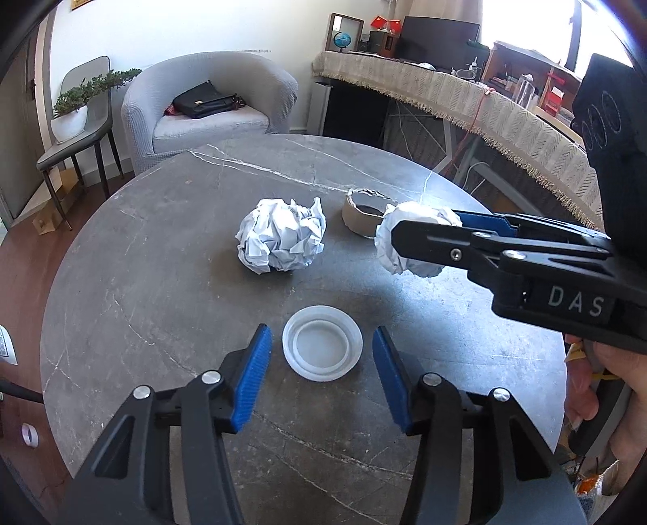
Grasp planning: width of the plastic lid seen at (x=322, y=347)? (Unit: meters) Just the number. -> 0.042
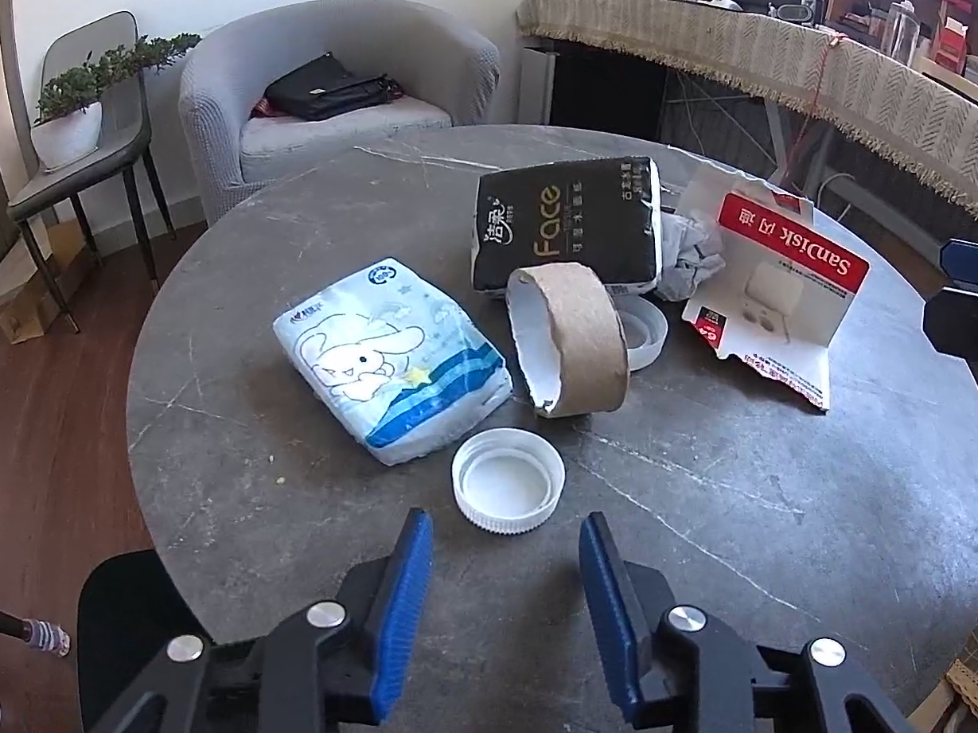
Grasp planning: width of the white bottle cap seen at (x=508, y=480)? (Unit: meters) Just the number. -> 0.032
